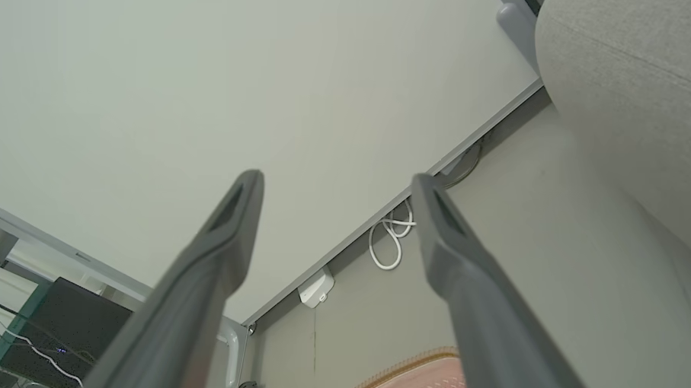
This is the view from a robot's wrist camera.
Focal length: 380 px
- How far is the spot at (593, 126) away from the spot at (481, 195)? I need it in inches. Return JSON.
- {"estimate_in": 16.4}
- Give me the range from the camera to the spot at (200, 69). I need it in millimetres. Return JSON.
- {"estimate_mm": 612}
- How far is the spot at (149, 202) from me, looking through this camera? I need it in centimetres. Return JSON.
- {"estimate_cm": 75.4}
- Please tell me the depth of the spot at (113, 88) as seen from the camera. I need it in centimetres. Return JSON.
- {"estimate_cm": 61.5}
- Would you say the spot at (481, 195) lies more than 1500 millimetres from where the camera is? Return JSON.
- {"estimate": false}
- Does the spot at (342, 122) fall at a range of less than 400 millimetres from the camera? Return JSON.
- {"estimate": false}
